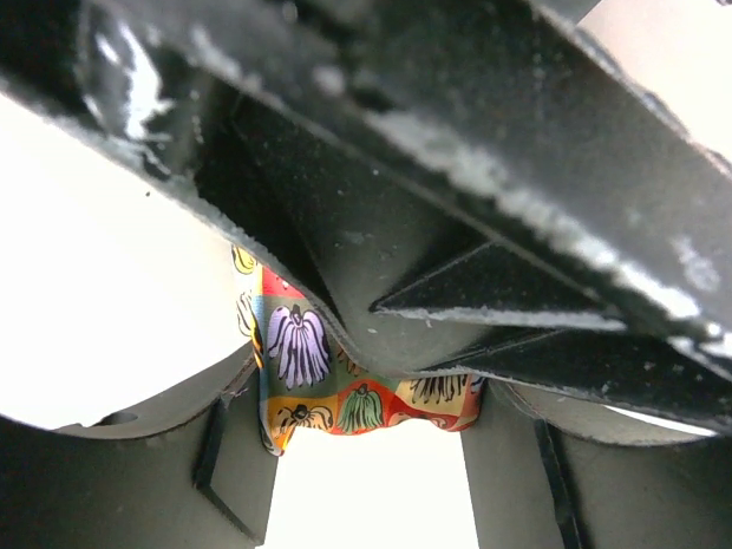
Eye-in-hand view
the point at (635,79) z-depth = 14.4 centimetres
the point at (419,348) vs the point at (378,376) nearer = the point at (419,348)
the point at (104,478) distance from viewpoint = 5.1 centimetres
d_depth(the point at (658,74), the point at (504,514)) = 5.4 centimetres
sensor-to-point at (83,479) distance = 5.0 centimetres
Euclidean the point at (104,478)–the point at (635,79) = 17.0 centimetres
